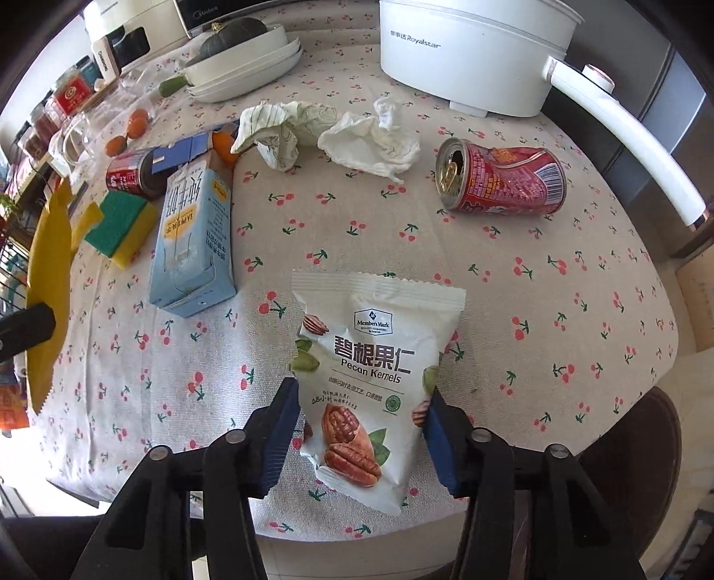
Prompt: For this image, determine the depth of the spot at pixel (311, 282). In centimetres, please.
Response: Roughly 12.2 centimetres.

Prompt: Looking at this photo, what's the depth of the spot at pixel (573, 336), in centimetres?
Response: About 13.3 centimetres.

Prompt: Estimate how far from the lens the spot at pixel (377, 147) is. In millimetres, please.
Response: I'd estimate 166 millimetres.

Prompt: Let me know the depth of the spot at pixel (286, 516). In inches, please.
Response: 4.2 inches or so.

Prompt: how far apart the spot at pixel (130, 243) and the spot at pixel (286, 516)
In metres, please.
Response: Somewhere around 0.232 metres.

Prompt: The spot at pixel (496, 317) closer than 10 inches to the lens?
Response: yes

